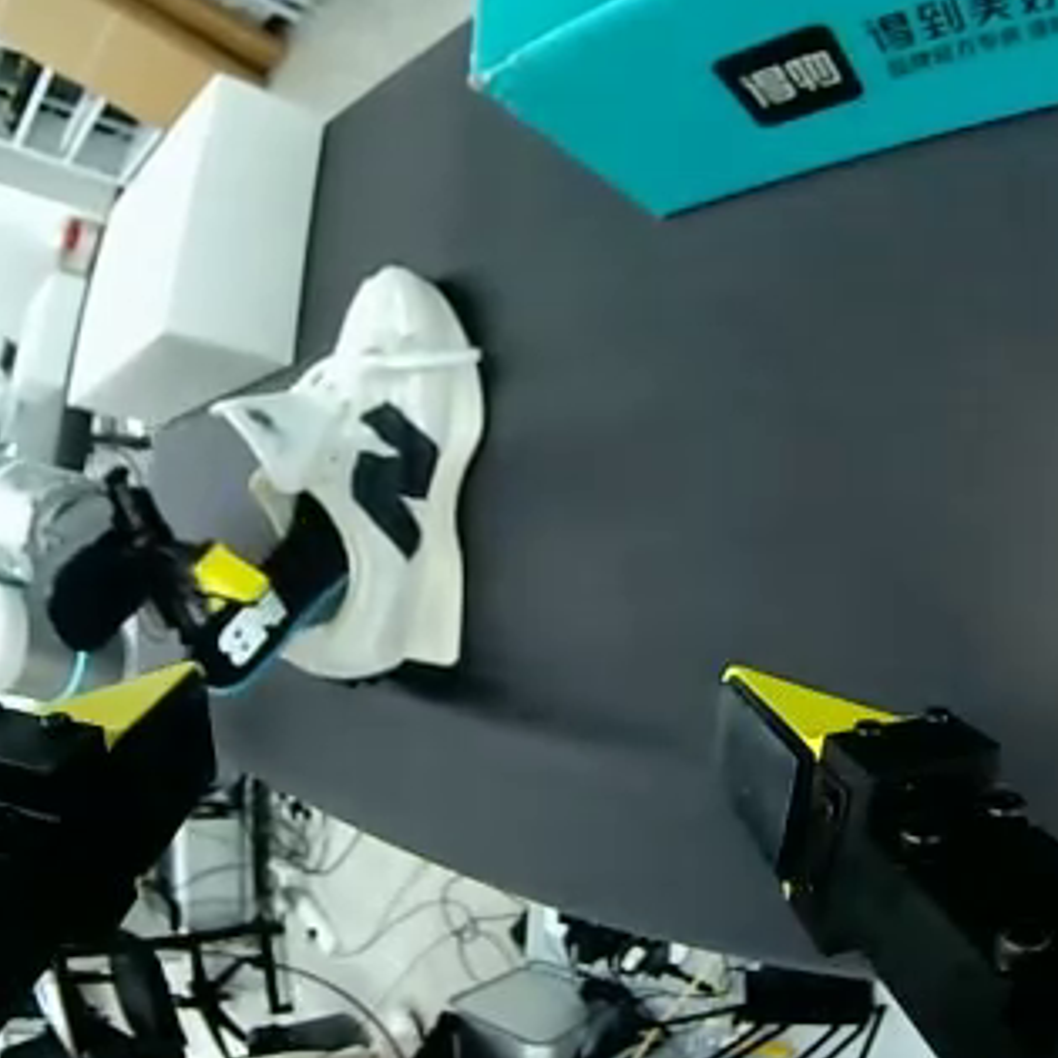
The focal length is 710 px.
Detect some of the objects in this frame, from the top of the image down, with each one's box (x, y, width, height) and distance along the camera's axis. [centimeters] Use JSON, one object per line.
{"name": "white box", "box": [71, 77, 251, 346], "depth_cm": 61.0}
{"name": "white sneaker", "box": [215, 265, 269, 417], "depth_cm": 45.0}

